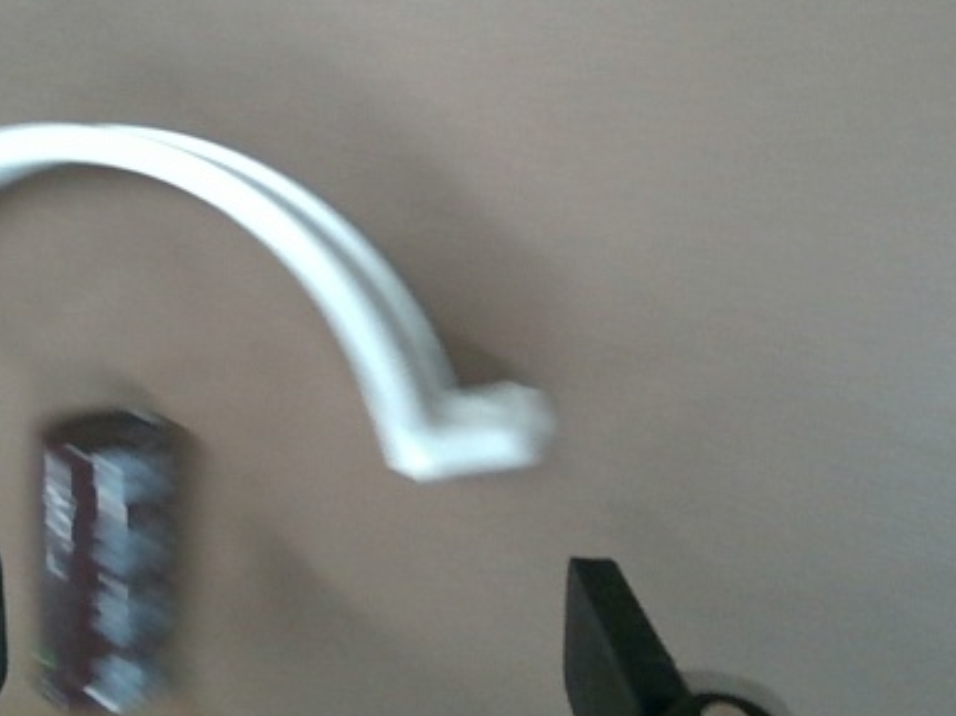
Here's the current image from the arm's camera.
How far should the hand move laterally to line up with the dark cylindrical capacitor at x=114, y=557? A rough figure will do. Answer: Left 4 cm
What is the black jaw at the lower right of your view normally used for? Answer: It is normally used for gripping and holding objects.
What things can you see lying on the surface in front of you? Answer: I can see a curved white object and a dark cylinder-shaped object with pale markings.
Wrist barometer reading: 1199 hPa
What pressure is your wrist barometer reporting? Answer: 1199 hPa
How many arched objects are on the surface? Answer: Just one.
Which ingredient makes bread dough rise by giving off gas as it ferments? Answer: Yeast
